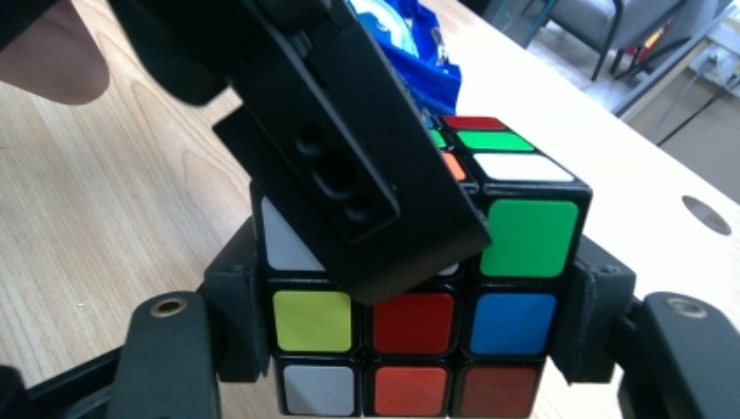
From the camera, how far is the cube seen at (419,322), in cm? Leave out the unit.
7.1

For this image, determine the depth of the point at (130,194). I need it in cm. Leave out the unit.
16.2

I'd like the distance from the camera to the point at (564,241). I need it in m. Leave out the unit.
0.065

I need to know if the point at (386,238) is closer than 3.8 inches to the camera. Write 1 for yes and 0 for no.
1

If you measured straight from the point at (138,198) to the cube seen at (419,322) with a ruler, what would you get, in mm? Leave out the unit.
145

